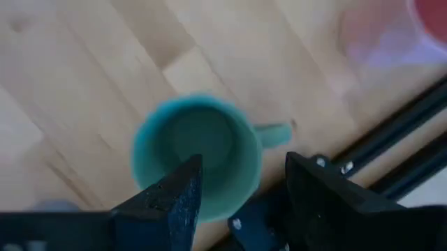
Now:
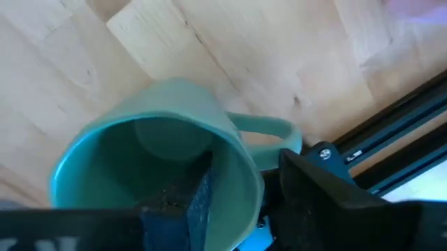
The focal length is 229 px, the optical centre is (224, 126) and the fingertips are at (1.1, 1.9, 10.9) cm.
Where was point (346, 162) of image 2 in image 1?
[341, 173]
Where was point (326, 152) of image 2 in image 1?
[320, 160]
